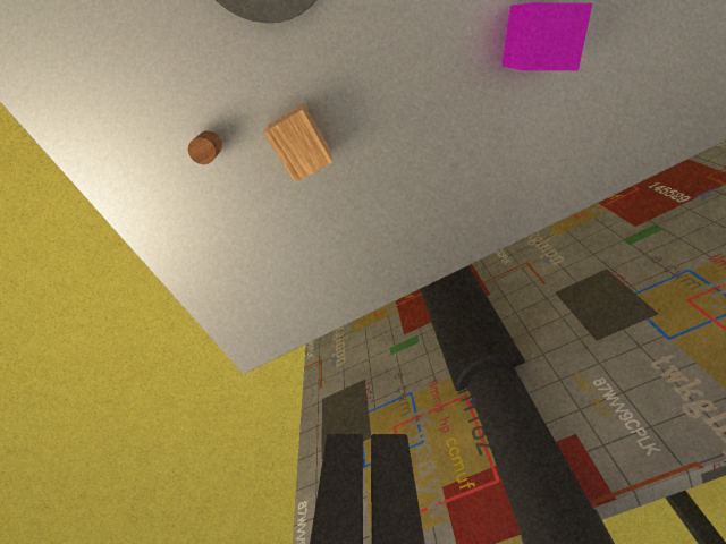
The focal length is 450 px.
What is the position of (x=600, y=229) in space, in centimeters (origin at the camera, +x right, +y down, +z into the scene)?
(32.4, -5.8, 61.6)

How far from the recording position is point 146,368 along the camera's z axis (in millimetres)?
1648

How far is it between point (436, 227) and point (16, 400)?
1.911 meters

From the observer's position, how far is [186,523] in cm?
208.1

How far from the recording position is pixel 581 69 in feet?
1.236

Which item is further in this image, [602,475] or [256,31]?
[602,475]

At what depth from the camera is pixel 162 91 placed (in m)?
0.362

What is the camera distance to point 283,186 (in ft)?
1.333

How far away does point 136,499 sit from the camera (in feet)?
6.497

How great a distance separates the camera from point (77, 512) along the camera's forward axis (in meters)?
1.996

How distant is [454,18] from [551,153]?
146 mm

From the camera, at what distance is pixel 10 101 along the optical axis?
0.358 metres

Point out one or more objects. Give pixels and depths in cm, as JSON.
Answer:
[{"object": "cylinder", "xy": [204, 147], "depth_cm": 36.0}, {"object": "cube", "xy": [546, 35], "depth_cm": 32.3}, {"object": "block", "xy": [298, 143], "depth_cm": 35.5}]

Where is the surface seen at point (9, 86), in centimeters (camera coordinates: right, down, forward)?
(-27.6, -14.5, 35.3)

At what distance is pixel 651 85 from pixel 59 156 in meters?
0.507

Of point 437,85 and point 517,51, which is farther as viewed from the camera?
point 437,85

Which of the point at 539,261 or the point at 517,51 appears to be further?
the point at 539,261

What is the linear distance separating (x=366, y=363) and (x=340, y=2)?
1.454ft
